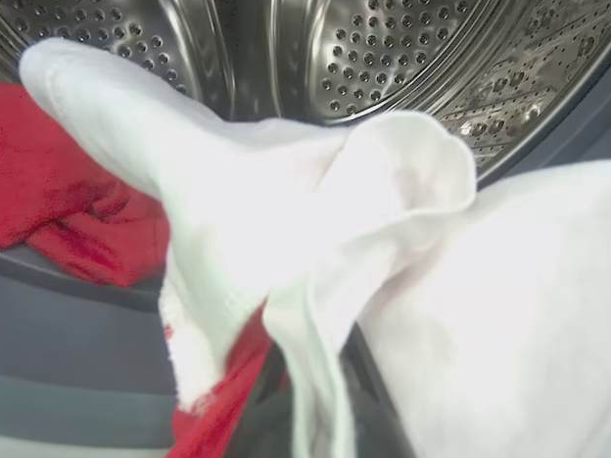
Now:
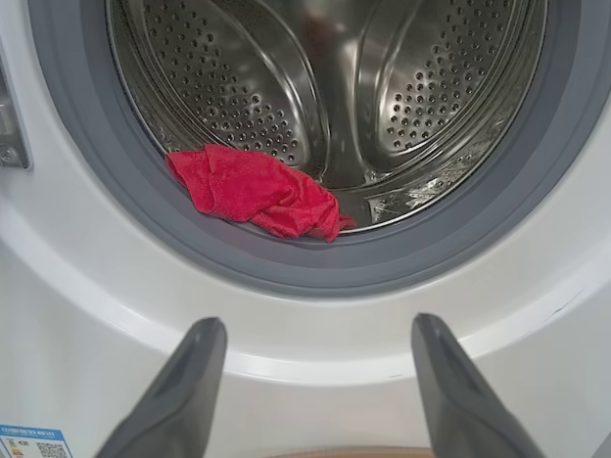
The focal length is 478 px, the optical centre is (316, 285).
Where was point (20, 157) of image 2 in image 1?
out of view
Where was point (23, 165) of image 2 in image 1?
out of view
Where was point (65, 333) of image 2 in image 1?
out of view
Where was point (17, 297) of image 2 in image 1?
out of view
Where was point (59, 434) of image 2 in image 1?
out of view
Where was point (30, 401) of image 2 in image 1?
out of view
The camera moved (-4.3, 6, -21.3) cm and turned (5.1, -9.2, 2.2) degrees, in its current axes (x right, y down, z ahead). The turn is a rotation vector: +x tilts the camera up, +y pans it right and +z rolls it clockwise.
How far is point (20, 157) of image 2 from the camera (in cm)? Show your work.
Same point in image 1: out of view, so can't triangulate
Depth ≈ 30.5 cm
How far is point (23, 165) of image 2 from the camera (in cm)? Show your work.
Same point in image 1: out of view, so can't triangulate
Depth ≈ 30.9 cm
